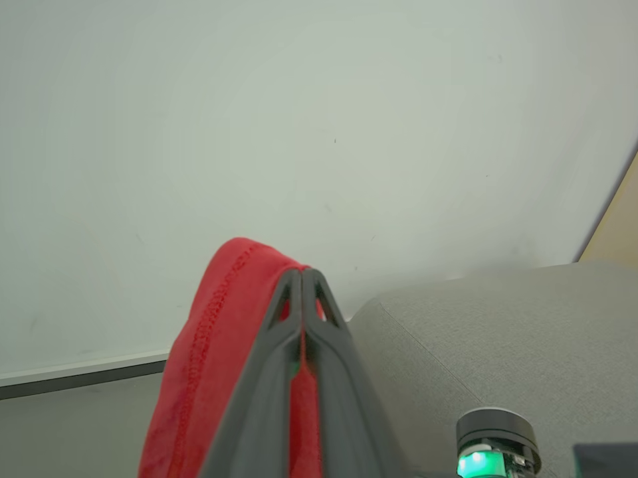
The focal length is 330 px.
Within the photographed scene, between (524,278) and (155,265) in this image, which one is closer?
(155,265)

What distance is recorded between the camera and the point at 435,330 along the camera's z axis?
23.12 inches

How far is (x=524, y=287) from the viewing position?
75.9 centimetres

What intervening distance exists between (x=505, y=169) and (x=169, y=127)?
1.001m

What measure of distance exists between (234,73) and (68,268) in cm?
49.5

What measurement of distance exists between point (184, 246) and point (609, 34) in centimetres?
141.4

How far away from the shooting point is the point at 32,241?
0.542 metres

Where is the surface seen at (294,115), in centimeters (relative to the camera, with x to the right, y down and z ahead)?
(-5.1, -25.8, 68.4)

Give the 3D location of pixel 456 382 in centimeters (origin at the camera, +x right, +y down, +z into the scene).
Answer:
(21.5, 22.5, 50.7)

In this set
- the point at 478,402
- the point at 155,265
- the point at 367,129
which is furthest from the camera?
the point at 367,129

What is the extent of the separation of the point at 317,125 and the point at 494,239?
0.857 meters

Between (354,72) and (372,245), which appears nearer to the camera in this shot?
(354,72)

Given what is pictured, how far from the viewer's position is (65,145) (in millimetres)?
513

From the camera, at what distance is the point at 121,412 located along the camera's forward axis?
0.661 meters

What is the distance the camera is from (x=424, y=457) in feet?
1.677

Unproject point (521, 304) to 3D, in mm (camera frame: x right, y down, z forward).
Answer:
(416, 136, 684)

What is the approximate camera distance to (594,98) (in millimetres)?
1142

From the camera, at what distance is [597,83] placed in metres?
1.114

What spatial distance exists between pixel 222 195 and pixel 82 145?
262 mm

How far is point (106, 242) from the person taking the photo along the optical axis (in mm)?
604

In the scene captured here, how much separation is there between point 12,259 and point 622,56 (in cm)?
180.2

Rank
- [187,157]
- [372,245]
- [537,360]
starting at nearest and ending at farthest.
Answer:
[537,360]
[187,157]
[372,245]

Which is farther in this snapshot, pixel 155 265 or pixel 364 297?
pixel 364 297
